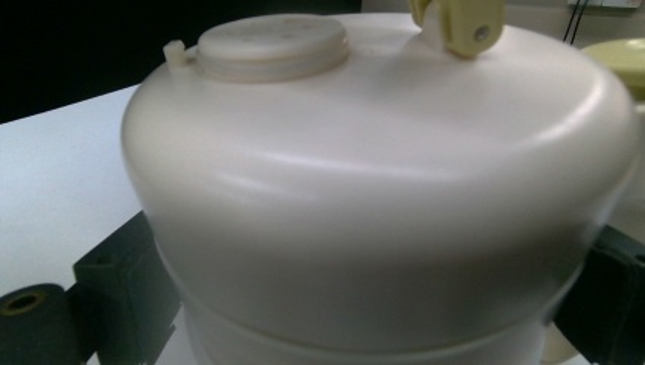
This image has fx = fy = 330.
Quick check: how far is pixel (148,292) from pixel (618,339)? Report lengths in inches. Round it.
4 in
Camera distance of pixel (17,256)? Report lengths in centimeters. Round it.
18 cm
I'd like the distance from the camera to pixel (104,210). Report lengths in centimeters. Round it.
21 cm
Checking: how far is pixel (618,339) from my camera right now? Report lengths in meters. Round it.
0.06 m
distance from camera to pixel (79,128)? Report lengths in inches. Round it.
12 in
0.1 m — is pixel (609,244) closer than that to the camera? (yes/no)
yes
